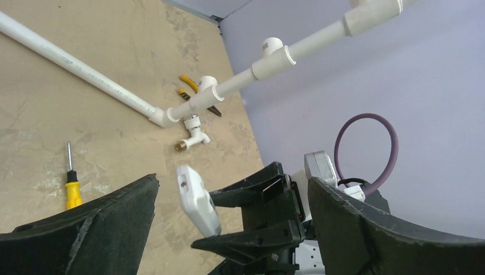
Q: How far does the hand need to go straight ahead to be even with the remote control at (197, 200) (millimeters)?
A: Estimated 25 mm.
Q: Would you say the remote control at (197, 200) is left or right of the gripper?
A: Left, no doubt.
